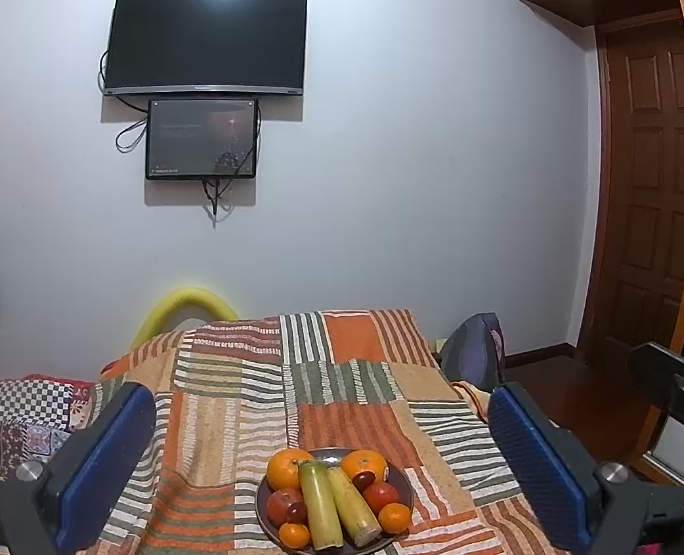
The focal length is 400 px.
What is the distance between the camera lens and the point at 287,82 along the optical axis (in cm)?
131.2

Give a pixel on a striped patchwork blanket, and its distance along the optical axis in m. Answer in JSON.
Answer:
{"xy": [356, 399], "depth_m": 0.689}

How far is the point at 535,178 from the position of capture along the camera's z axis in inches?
72.68

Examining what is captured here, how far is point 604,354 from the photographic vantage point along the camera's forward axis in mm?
1928

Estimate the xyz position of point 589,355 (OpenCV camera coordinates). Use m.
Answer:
(1.467, 0.462, 2.035)

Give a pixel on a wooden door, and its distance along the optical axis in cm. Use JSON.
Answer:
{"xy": [651, 189], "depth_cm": 158.3}

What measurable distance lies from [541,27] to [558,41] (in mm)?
146

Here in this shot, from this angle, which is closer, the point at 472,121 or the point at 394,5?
the point at 394,5

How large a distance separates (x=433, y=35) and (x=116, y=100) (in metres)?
1.322

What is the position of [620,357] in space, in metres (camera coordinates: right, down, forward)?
(1.544, 0.448, 1.816)

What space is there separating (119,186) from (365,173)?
93.8cm

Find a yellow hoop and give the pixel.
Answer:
[185, 307]

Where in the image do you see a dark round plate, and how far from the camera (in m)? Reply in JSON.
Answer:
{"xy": [398, 479], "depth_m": 0.479}

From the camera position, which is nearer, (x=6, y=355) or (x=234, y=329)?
(x=234, y=329)

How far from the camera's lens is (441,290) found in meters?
1.804

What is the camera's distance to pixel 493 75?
1.640 meters

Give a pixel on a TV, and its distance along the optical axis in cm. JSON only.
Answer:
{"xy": [208, 41], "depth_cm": 118.2}

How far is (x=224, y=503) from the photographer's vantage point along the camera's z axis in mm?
433

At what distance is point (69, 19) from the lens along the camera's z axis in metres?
1.029

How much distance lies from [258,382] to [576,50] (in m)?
2.390

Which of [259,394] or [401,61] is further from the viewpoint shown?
[401,61]

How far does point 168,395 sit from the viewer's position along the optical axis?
58.4 centimetres
